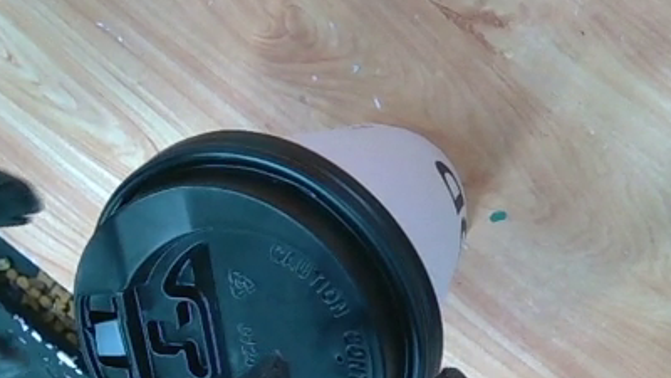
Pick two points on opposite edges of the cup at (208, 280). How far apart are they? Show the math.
True span ≈ 8.2 cm
Opposite edges: (82, 256), (439, 325)
Apparent span = √((439 − 82)² + (325 − 256)²) = 364 px
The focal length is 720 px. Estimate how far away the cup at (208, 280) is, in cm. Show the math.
Depth = focal length × true span / apparent span = 720 × 8.2 / 364 = 16.2 cm
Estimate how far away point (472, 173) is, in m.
0.26
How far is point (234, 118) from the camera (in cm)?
27.6
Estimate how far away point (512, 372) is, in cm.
27.9
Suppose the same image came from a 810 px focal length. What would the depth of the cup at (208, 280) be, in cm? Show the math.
Depth = focal length × true span / apparent span = 810 × 8.2 / 364 = 18.2 cm
